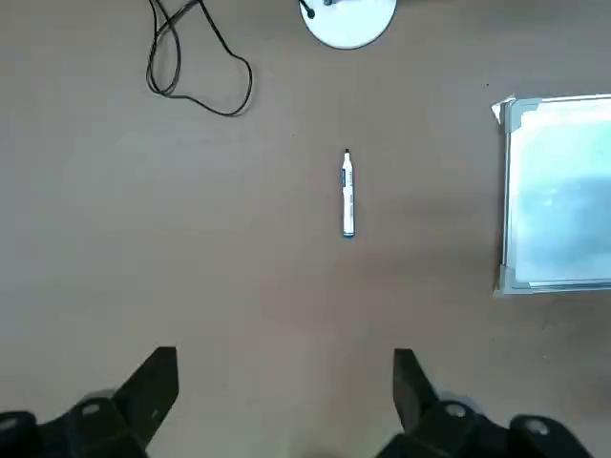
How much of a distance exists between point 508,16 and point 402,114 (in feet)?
0.648

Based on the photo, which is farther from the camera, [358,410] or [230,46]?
[358,410]

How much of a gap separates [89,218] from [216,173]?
0.750ft

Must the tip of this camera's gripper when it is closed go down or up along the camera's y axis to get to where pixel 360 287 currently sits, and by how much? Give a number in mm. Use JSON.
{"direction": "down", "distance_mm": 36}

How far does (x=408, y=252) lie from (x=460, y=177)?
0.139 metres

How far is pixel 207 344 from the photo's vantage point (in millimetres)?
632

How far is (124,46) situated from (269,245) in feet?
1.242

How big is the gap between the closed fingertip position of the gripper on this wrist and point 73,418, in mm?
81

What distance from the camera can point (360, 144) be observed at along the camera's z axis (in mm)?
567

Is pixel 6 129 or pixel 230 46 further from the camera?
pixel 6 129

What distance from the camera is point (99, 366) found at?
2.138ft

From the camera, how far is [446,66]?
54.2 cm

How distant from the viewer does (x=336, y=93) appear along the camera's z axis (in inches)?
21.95

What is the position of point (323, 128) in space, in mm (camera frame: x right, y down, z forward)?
(24, -162, 567)

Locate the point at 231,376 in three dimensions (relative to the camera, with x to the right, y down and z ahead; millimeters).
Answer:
(-131, 246, 639)

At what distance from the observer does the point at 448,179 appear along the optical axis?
56.8cm

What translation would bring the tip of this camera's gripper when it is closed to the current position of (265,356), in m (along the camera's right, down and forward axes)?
(-0.062, 0.157, 0.473)

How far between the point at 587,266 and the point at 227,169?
0.581 m

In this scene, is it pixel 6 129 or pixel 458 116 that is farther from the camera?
pixel 6 129

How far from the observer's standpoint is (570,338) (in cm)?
59.7

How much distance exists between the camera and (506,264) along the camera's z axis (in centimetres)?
57.2

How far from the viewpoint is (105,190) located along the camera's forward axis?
599mm

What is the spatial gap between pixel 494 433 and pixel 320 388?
58.0cm

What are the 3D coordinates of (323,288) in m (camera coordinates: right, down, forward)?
(0.026, 0.089, 0.606)

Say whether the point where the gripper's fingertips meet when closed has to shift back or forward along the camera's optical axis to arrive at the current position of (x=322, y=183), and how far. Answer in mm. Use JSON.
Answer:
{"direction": "forward", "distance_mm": 424}
